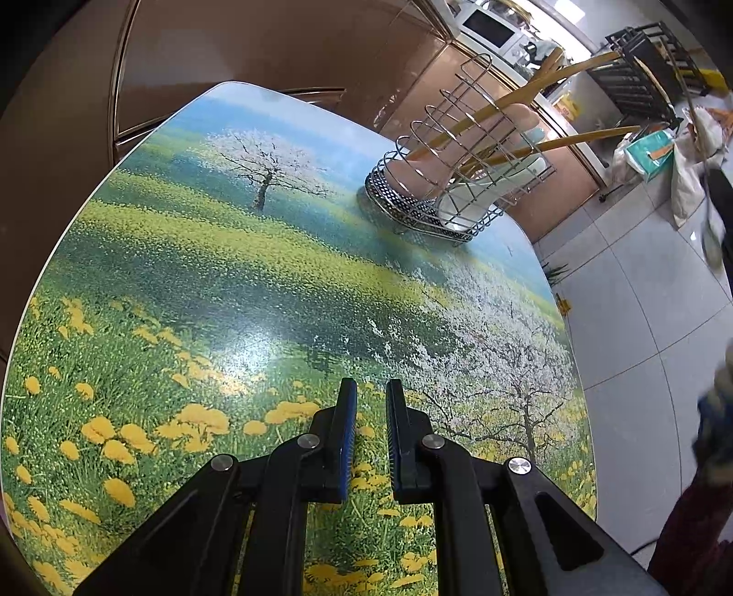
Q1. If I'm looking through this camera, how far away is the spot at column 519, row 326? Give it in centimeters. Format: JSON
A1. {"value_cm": 29.3}

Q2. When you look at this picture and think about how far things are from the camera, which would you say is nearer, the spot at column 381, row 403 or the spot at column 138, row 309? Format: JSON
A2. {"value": "spot at column 138, row 309"}

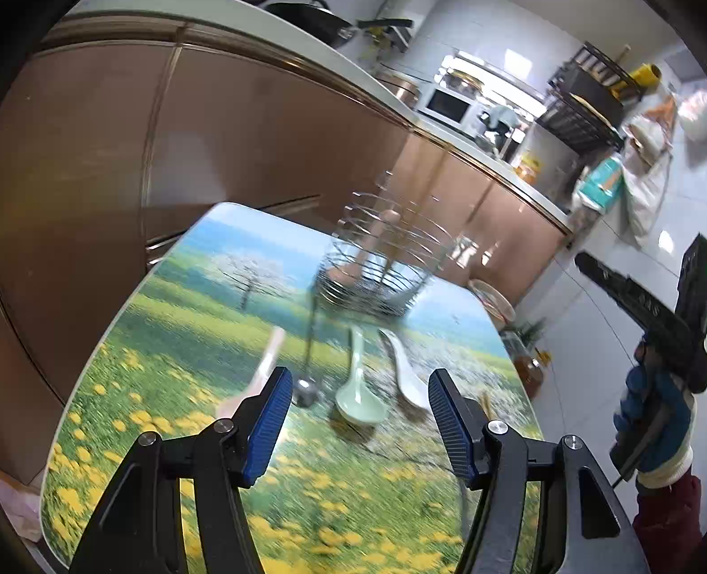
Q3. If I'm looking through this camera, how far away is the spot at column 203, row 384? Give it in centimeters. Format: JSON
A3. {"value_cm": 20.4}

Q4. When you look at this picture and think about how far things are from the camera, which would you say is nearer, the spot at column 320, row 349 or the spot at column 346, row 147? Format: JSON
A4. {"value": "spot at column 320, row 349"}

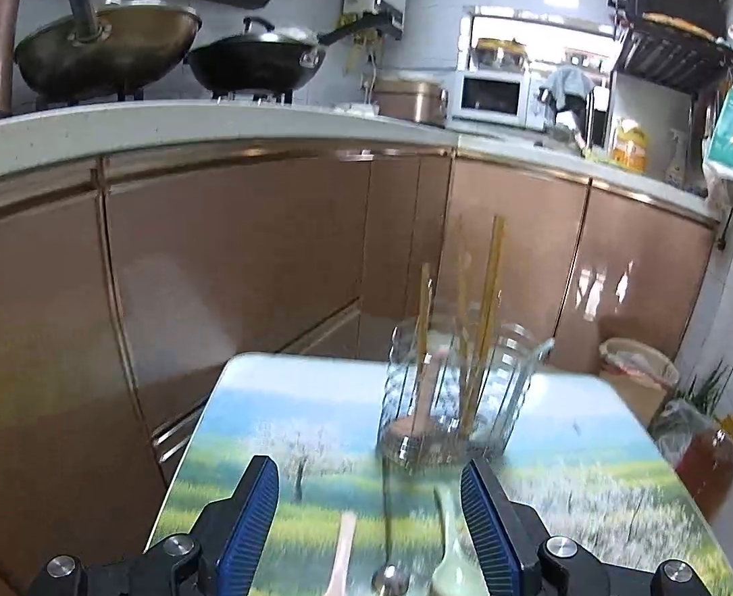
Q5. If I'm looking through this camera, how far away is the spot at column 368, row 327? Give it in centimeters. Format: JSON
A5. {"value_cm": 97.5}

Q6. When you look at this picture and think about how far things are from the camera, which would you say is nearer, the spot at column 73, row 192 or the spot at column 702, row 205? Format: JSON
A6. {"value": "spot at column 73, row 192"}

